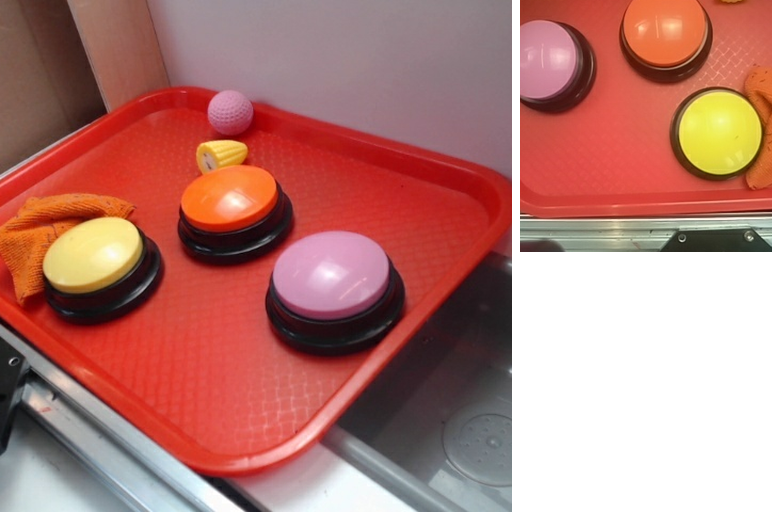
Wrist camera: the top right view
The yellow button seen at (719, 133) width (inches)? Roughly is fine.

Around 3 inches across.

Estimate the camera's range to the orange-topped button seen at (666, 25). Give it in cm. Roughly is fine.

That's 26 centimeters.

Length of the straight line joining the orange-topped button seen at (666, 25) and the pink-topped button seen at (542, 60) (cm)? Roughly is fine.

Roughly 11 centimeters.

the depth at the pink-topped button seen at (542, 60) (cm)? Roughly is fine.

Somewhere near 26 centimeters.

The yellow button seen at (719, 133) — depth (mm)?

257 millimeters, roughly.

